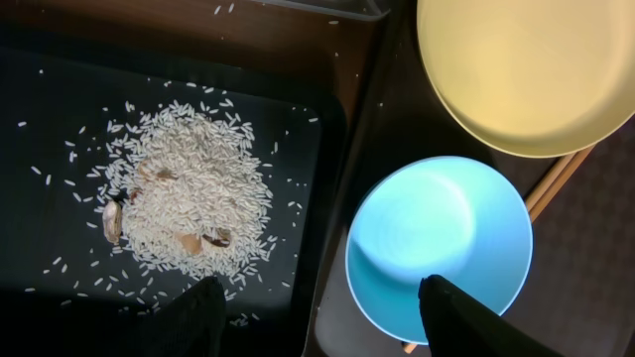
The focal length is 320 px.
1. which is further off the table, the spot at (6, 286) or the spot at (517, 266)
The spot at (517, 266).
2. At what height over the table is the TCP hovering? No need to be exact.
14 centimeters.
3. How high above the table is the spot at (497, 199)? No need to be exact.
3 centimeters.
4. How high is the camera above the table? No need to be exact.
23 centimeters.
